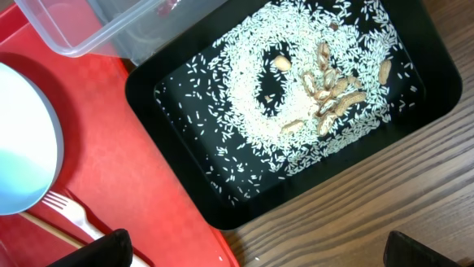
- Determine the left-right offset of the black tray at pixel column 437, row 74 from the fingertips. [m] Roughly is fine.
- I'd say 0.17 m to the right.
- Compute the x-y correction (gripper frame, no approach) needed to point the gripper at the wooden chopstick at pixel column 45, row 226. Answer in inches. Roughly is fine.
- Go 11 in to the left and 6 in down.
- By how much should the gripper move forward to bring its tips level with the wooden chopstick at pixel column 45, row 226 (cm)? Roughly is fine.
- 19 cm or so.
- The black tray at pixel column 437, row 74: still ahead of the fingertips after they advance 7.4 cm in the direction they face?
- yep
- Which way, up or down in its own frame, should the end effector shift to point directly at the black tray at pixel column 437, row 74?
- To aim directly at the black tray at pixel column 437, row 74, the end effector must shift, in its own frame, up.
